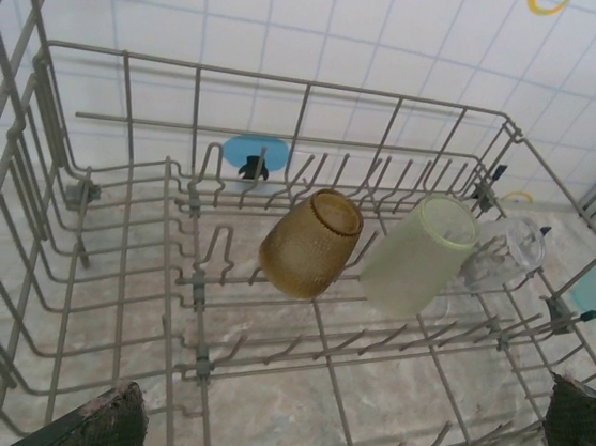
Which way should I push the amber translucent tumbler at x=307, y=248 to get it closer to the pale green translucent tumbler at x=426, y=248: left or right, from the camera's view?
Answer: right
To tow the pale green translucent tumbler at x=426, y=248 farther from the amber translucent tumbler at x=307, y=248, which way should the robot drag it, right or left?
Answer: right
